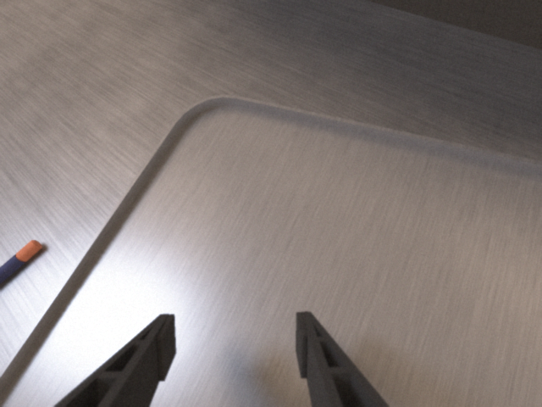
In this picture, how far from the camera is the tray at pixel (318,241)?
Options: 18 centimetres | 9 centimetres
18 centimetres
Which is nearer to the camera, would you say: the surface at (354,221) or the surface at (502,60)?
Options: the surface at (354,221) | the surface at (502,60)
the surface at (354,221)
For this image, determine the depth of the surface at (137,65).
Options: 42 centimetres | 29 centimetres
29 centimetres
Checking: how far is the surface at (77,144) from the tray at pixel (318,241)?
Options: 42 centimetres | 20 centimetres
20 centimetres
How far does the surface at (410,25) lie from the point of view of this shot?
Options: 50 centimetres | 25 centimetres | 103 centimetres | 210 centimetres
25 centimetres
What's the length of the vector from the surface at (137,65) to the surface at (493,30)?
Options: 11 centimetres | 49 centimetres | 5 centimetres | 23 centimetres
49 centimetres
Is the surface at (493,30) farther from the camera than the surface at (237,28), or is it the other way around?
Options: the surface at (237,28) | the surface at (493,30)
the surface at (493,30)
